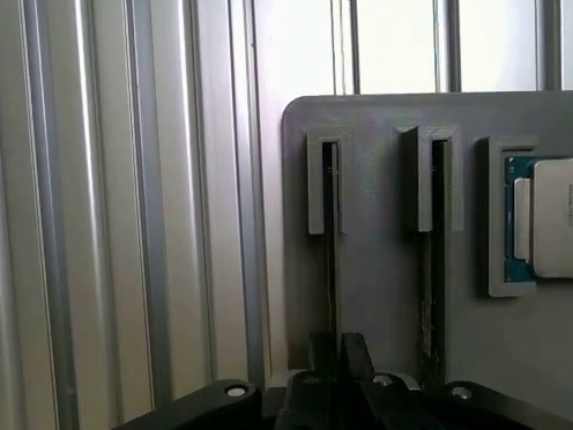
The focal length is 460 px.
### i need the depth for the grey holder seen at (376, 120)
17 centimetres.

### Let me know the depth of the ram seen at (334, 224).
15 centimetres.

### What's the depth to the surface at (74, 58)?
18 centimetres.

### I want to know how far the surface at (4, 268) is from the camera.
19 centimetres.

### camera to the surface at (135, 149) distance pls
18 centimetres.

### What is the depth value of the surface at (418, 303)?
17 centimetres.

